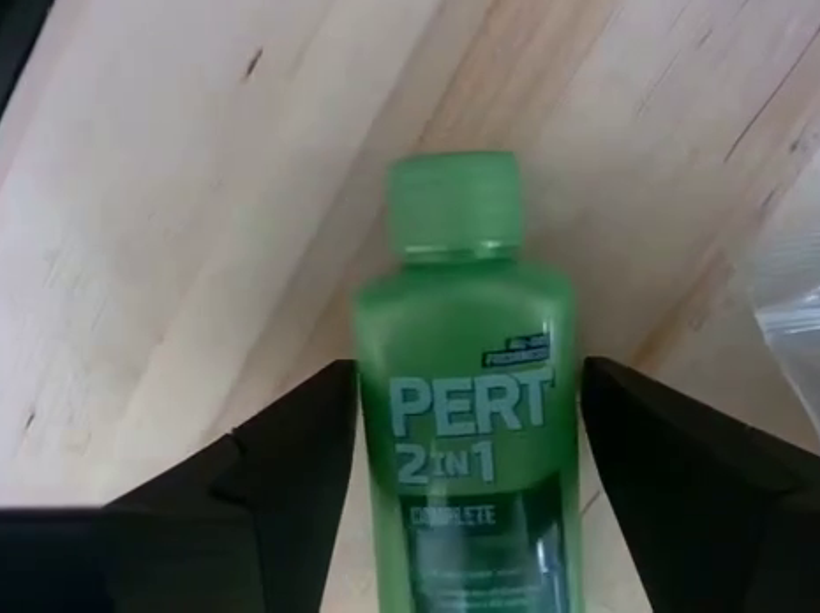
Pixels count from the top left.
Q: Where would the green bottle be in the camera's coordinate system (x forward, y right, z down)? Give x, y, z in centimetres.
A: 8.7, 0.6, 0.4
